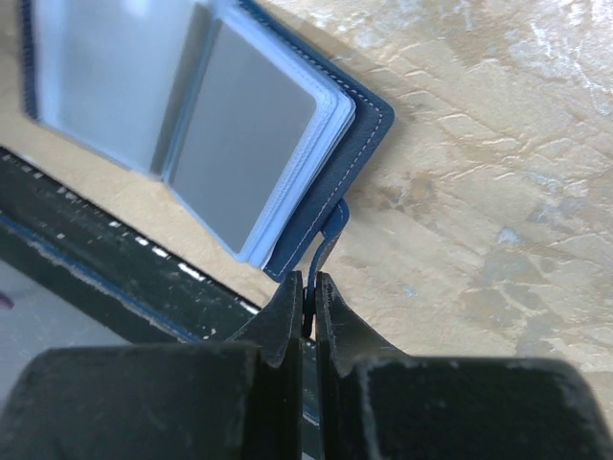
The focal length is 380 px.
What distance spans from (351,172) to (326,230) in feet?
0.09

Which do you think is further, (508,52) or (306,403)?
(306,403)

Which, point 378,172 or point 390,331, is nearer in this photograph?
point 378,172

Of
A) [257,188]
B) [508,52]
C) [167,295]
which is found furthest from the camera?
[167,295]

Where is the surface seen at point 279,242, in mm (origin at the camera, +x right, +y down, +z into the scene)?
(-16, 3, 173)

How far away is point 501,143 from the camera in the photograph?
13.8 centimetres

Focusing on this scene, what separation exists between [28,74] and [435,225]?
192 millimetres

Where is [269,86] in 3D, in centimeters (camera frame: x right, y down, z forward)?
(-1.6, -5.4, 13.6)

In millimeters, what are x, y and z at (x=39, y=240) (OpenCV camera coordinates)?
(-196, 3, 266)

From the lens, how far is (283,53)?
0.428ft

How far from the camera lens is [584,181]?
13.6 centimetres

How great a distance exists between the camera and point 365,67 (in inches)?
5.53

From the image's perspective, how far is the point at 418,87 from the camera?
138 millimetres

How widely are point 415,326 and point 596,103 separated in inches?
4.94

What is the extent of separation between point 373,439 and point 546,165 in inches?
5.53

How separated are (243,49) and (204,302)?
0.529ft

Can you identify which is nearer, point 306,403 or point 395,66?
point 395,66

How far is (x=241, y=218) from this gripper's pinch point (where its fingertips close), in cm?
4.5

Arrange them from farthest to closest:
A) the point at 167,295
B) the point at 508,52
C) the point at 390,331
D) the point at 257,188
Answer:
the point at 167,295 → the point at 390,331 → the point at 257,188 → the point at 508,52

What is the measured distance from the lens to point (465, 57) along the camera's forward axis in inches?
5.04

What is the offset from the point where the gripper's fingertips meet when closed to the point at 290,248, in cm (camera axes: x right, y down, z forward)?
(-0.9, -1.2, 2.4)

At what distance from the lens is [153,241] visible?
0.23 meters

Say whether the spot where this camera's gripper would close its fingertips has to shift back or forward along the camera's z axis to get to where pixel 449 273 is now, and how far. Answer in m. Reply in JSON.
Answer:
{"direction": "forward", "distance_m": 0.026}

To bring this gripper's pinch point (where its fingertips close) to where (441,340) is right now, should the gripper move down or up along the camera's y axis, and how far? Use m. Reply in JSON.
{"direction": "down", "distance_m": 0.037}

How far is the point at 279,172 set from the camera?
14.8cm

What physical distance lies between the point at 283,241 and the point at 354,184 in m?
0.04

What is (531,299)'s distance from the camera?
6.61 inches
